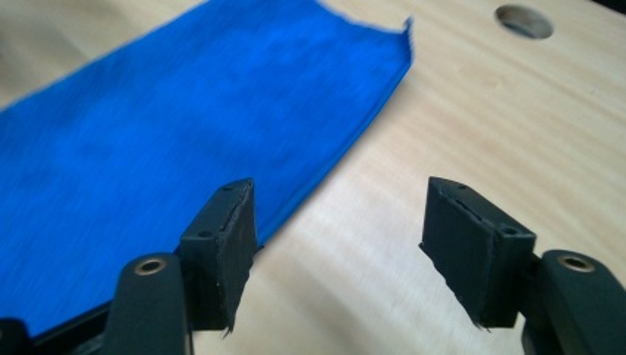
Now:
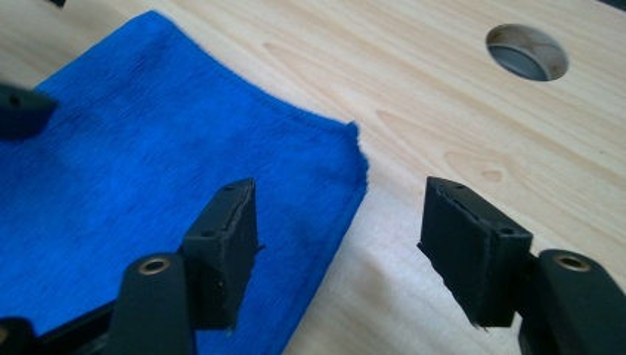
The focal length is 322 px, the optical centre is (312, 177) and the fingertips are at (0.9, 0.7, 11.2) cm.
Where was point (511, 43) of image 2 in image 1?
[515, 20]
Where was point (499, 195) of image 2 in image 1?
[495, 94]
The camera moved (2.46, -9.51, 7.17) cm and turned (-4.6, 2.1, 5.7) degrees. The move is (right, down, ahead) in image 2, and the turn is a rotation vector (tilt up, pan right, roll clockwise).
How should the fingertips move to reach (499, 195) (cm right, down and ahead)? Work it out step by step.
Match in image 1: (495, 94)
Lens distortion: small
With the camera's turn undone = (495, 94) rotated by (4.6, -2.1, -5.7) degrees = (474, 50)
Shift in y = 50 - 195 = -145 px
Pixels from centre = 50 - 177 = -127 px
Depth = (focal length * move down - pixels from centre * move ahead) / shift = (322 * (-9.51) - (-127) * 7.17) / (-145) = (-3062.22 - (-910.59)) / (-145) = -2151.63 / (-145) = 14.8 cm
Right of the camera = (x - centre x) * depth / focal length = (499 - 312) * 14.8 / 322 = 8.6 cm
Down from the camera = (y - centre y) * depth / focal length = (195 - 177) * 14.8 / 322 = 0.8 cm
From the fingertips = (right, down, depth) - fingertips = (8.6, 0.8, 14.8) - (0.9, 0.7, 11.2) = (7.7, 0.1, 3.6) cm
If I closed now, would that point be between the fingertips? no
